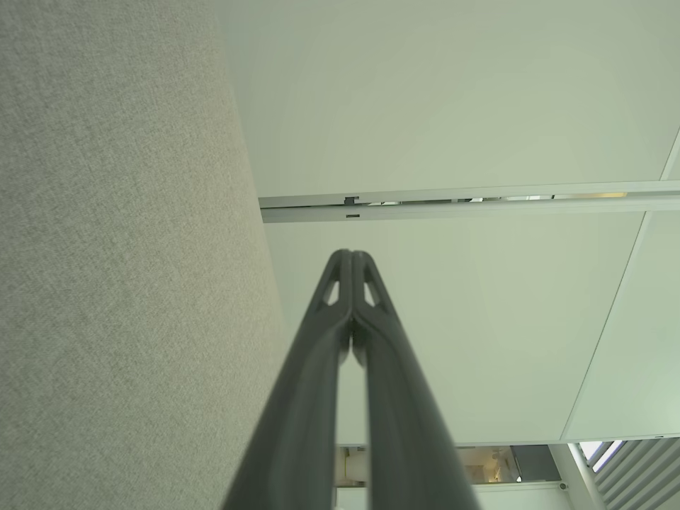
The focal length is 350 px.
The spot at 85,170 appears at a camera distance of 0.178 m.
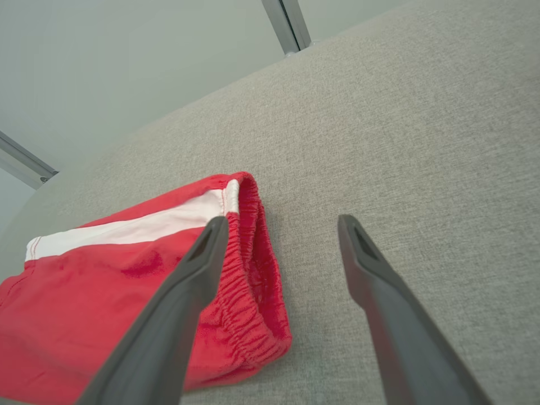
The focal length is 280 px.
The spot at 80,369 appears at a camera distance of 0.180 m.
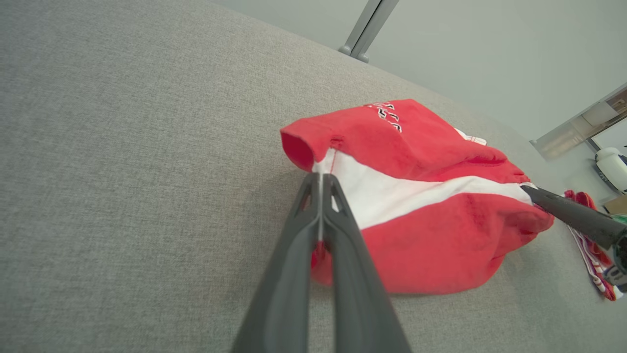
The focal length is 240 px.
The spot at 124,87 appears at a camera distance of 0.181 m.
